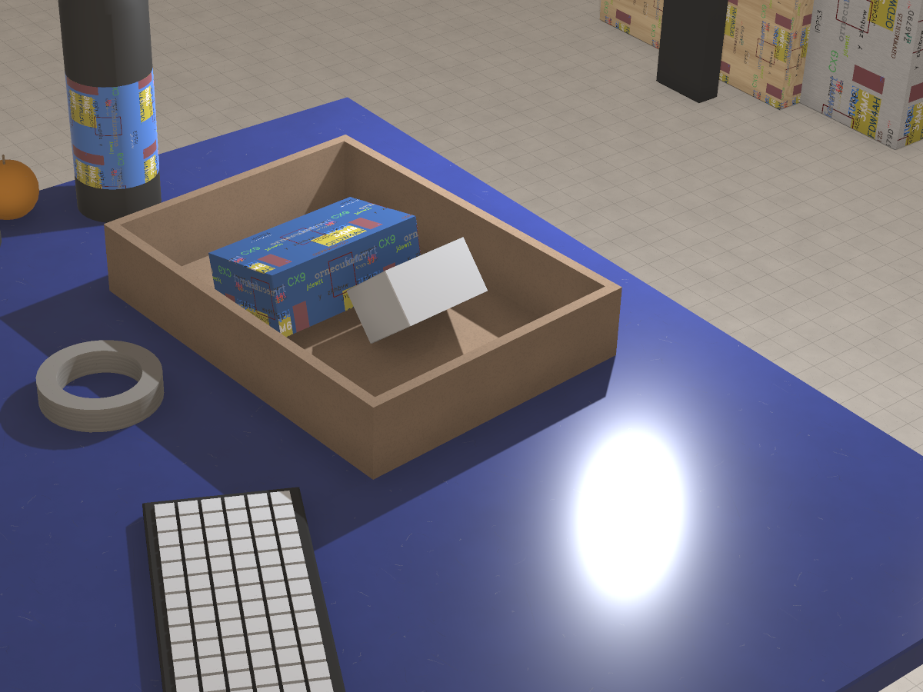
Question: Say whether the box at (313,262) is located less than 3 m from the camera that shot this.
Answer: Yes.

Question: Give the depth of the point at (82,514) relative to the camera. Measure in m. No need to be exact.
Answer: Looks like 1.5 m.

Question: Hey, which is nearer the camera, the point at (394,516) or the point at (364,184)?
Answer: The point at (394,516) is closer to the camera.

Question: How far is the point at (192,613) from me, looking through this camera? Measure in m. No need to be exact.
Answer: 1.4 m.

